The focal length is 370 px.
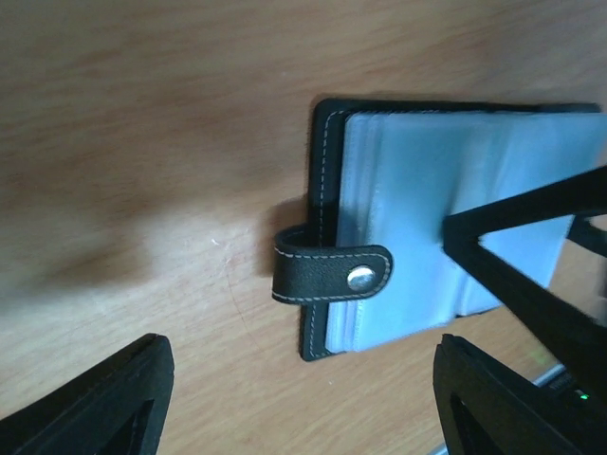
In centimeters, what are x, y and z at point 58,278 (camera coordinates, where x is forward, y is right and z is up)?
(10.2, -6.7, -1.5)

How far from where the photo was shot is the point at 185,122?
0.333ft

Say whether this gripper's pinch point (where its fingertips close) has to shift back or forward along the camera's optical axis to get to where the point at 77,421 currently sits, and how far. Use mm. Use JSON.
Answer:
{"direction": "back", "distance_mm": 38}

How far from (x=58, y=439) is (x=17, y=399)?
0.08 m

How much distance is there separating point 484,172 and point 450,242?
3.0 centimetres

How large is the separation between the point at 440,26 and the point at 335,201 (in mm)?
70

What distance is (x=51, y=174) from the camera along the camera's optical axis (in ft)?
0.30

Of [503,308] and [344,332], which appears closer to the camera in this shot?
[344,332]

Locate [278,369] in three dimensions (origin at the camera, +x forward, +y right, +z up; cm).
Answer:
(15.3, -0.9, -6.0)

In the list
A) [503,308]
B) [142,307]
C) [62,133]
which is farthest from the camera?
[503,308]

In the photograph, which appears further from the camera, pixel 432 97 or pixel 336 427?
pixel 336 427

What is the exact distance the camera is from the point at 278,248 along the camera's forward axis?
0.385ft

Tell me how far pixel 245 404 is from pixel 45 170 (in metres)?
0.11

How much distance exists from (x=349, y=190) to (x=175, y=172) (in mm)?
56

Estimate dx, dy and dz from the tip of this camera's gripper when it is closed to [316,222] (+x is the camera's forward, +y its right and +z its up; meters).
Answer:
(0.033, 0.005, 0.035)

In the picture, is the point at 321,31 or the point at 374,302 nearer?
the point at 321,31

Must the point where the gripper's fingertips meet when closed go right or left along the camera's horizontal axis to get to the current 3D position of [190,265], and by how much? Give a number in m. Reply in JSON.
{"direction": "left", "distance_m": 0.036}

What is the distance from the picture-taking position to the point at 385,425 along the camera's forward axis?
20.8 centimetres

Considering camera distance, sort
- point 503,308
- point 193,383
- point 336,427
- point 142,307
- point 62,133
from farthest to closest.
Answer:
point 503,308 → point 336,427 → point 193,383 → point 142,307 → point 62,133

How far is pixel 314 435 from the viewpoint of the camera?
0.597 ft

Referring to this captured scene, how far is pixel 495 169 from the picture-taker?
14.7 centimetres

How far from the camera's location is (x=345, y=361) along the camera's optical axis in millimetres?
171

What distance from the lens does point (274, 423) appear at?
16.6 centimetres

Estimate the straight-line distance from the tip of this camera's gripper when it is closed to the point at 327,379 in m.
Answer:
0.08

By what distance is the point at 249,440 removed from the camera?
0.16m

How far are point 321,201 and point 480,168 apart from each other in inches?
2.60

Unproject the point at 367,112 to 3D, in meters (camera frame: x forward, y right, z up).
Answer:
(0.122, 0.022, 0.037)
